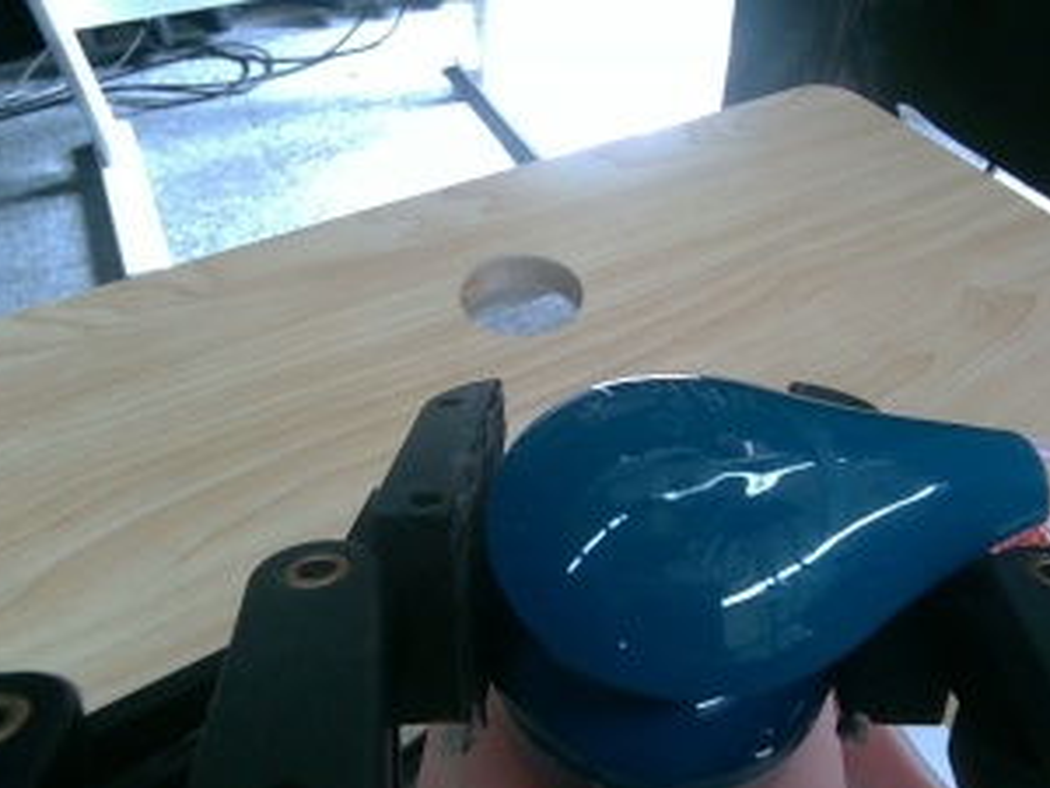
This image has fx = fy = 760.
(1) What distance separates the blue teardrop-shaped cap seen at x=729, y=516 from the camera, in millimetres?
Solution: 74 mm
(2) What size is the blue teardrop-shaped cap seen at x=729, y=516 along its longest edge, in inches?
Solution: 1.8 in
